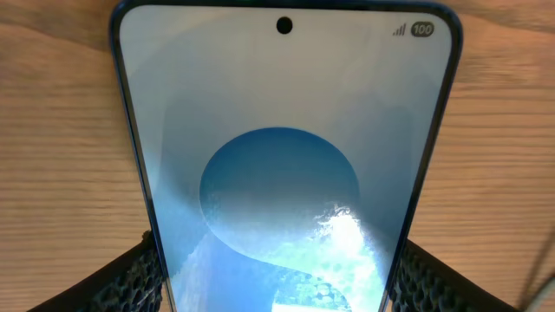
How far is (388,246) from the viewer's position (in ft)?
0.28

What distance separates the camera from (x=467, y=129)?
0.11 m

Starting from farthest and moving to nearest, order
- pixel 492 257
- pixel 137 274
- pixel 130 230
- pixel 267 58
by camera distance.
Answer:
pixel 492 257 > pixel 130 230 > pixel 137 274 > pixel 267 58

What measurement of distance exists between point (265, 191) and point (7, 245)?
0.12 metres

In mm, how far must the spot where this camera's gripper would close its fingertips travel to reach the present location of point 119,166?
68

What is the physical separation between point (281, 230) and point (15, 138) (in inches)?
3.91

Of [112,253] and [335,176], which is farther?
[112,253]

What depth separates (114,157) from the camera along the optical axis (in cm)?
10.5

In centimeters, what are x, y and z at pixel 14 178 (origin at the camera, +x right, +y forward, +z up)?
(-10.0, 10.5, -0.9)

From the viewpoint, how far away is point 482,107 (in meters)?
0.11

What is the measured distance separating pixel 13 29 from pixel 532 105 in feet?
0.60

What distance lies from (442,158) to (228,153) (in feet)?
0.31

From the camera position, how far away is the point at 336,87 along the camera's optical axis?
0.209 feet

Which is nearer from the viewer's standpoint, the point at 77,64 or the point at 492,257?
the point at 77,64

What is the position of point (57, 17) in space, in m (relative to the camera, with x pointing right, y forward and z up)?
(-0.067, 0.084, 0.042)

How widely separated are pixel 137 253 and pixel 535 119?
0.509ft

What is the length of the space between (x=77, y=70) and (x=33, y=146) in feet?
0.11

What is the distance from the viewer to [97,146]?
102 mm

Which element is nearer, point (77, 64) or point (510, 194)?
point (77, 64)

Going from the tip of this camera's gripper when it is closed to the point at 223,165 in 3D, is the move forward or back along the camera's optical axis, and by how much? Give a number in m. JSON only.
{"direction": "back", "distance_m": 0.022}

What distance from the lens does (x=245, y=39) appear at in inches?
2.34

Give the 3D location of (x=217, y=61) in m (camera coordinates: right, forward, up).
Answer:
(-0.014, 0.062, 0.021)

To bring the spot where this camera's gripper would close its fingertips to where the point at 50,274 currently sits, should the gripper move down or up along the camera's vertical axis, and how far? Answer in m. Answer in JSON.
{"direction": "down", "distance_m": 0.020}

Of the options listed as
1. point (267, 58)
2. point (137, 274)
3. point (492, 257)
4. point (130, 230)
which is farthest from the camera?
point (492, 257)

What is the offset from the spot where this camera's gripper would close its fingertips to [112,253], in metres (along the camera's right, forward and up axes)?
(-0.073, 0.029, -0.009)

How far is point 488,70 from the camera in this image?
0.337 feet

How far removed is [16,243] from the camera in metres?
0.12
